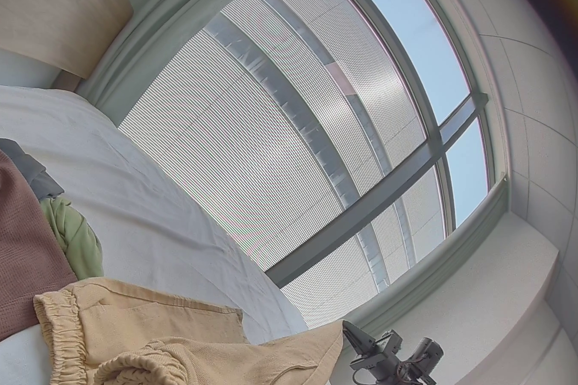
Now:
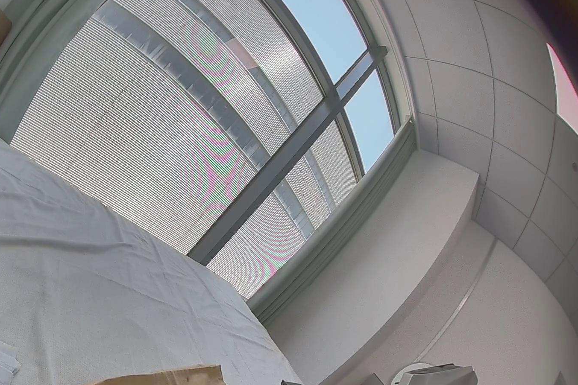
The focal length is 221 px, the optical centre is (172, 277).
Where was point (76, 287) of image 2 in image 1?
[178, 279]
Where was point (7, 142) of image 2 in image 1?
[116, 126]
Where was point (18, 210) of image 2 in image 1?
[129, 190]
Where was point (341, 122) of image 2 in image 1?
[441, 168]
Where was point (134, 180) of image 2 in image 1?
[228, 189]
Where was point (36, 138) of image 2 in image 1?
[141, 131]
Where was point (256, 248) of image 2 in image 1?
[331, 283]
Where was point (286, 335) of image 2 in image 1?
[337, 382]
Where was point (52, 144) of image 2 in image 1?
[156, 138]
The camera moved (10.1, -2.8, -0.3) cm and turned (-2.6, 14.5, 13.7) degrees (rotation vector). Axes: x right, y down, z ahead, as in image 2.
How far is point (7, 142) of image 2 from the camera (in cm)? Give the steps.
Match in image 1: (116, 126)
Lens distortion: too large to triangulate
Depth: about 77.2 cm
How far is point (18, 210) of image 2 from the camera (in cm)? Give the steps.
Match in image 1: (129, 190)
Lens distortion: too large to triangulate
Depth: about 48.3 cm
